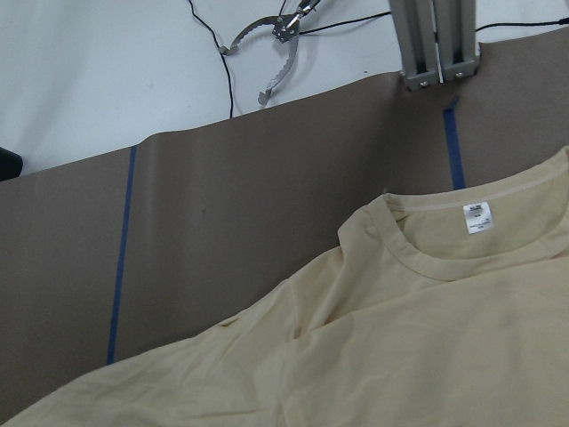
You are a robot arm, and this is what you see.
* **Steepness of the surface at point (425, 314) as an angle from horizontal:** 2 degrees
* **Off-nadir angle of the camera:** 30 degrees
